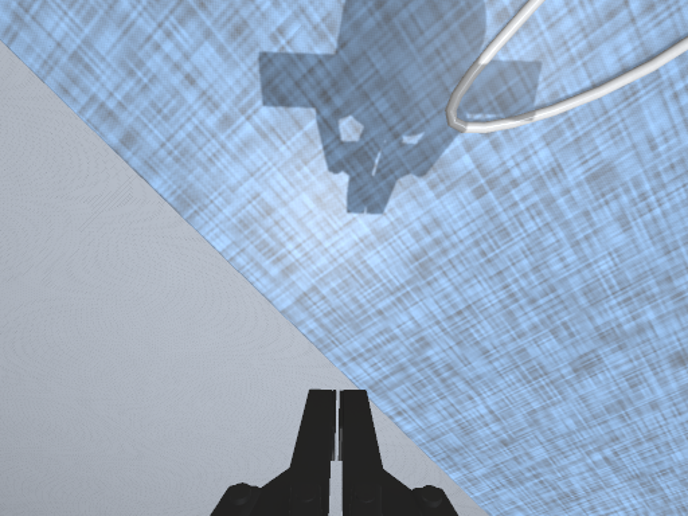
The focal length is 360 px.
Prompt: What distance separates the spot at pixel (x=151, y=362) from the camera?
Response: 108.9 centimetres

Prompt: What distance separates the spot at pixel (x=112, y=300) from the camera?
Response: 99.3 centimetres

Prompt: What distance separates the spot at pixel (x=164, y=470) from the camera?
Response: 132.0 centimetres

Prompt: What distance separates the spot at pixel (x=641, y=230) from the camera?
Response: 21.5 centimetres

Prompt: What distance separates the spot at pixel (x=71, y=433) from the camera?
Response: 124.3 centimetres

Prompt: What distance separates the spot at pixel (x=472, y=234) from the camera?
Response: 21.9 centimetres

